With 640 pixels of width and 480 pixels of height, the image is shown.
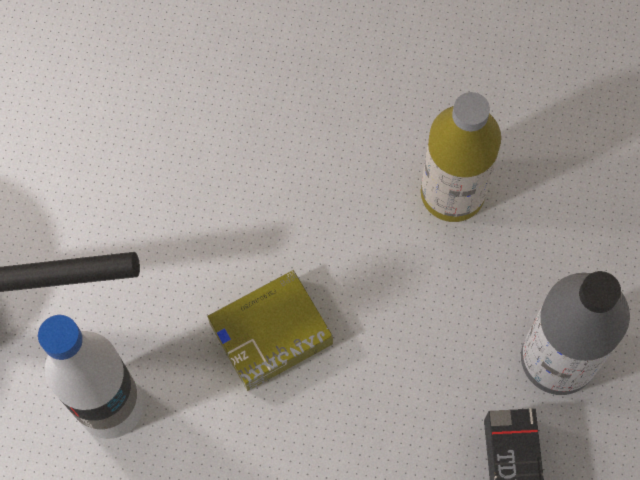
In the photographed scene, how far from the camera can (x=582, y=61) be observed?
126.1cm

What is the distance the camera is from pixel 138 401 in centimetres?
111.4

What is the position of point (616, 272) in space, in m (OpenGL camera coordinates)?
(0.279, -0.031, -1.182)

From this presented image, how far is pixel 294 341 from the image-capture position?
1133mm

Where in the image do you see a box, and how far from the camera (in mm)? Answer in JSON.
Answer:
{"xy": [270, 330], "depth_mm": 1137}

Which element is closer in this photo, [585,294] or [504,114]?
[585,294]

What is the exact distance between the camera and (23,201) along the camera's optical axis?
3.985ft

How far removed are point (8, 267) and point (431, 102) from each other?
1.453ft

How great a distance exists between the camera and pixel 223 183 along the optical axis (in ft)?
3.998

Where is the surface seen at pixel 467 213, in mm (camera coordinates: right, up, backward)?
(139, 25, -1186)

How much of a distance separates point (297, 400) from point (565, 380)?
240 mm

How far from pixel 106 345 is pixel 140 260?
19.7 cm

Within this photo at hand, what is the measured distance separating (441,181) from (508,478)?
0.873 ft

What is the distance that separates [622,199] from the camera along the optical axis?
1208mm

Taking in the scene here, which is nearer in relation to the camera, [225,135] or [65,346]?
[65,346]

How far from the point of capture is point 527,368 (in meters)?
1.133

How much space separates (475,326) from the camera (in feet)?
3.822
